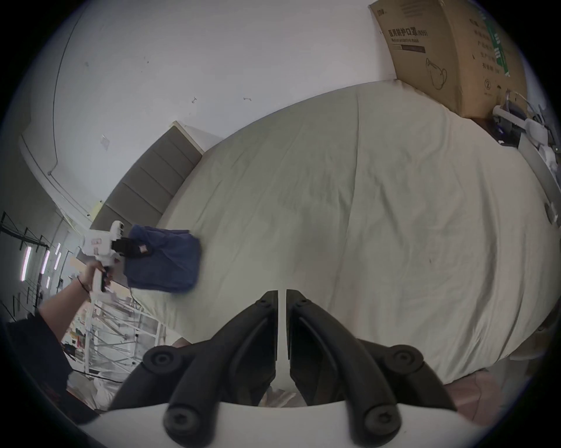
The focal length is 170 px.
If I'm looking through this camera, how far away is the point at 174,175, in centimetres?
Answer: 95 cm
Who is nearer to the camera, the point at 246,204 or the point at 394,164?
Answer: the point at 394,164
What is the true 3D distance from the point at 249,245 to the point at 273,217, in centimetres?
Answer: 8 cm
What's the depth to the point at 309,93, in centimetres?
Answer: 78 cm
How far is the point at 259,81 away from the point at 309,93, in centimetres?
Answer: 31 cm
